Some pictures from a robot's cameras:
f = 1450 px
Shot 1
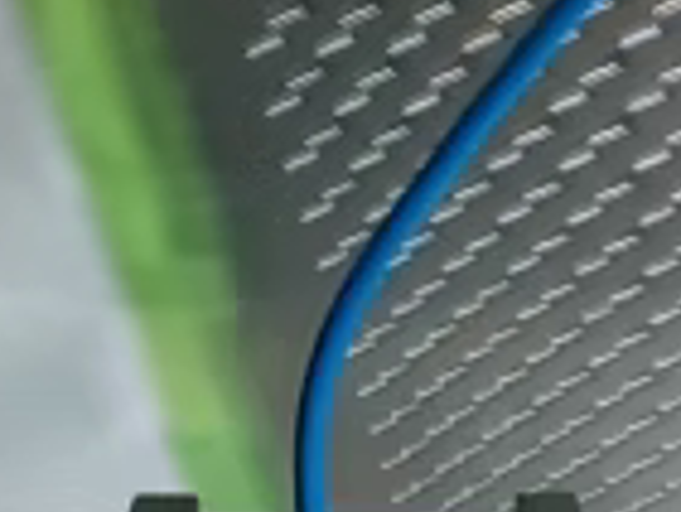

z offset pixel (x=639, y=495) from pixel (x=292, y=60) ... 9.7 cm
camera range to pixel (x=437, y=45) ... 38.3 cm
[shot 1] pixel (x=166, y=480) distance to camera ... 55.6 cm
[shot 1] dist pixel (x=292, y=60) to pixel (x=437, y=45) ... 4.1 cm
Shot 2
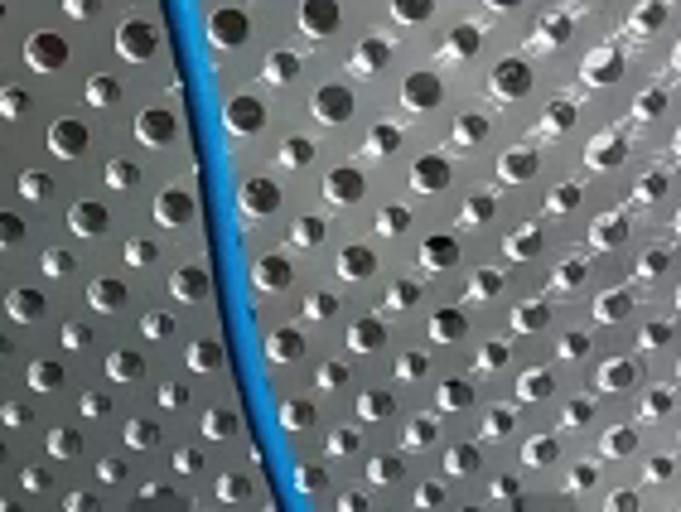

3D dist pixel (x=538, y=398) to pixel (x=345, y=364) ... 5.0 cm
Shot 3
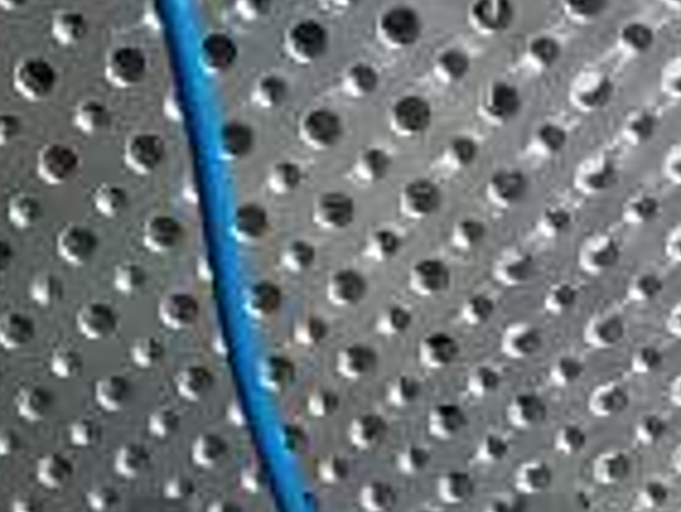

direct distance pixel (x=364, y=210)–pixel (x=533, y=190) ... 3.9 cm
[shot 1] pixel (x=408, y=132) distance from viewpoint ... 40.7 cm
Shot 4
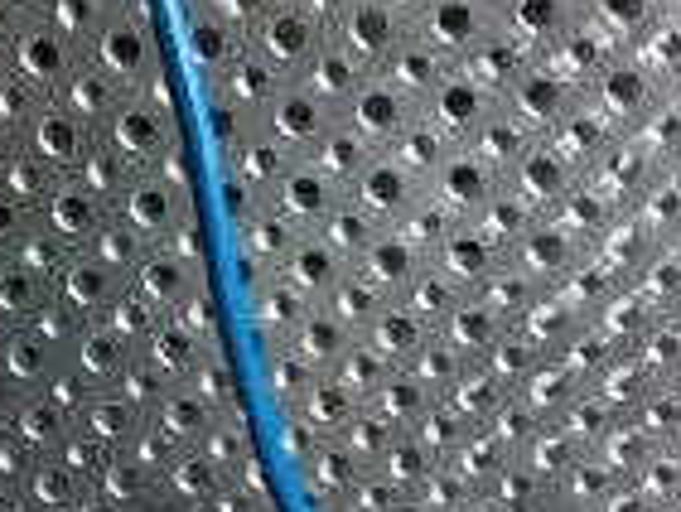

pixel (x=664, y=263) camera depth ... 37.6 cm
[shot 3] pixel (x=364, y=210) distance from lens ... 33.6 cm
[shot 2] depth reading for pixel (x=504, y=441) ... 36.9 cm
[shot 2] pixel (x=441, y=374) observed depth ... 35.9 cm
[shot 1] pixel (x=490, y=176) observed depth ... 41.1 cm
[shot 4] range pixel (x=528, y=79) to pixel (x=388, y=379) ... 8.8 cm
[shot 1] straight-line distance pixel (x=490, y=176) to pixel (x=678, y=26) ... 7.2 cm
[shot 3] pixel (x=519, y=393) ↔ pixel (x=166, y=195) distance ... 9.9 cm
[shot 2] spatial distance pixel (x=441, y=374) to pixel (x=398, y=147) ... 6.1 cm
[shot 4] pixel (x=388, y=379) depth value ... 38.9 cm
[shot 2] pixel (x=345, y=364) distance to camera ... 35.8 cm
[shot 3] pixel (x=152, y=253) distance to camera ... 33.9 cm
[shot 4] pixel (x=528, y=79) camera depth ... 35.8 cm
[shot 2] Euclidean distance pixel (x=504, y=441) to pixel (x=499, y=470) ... 0.9 cm
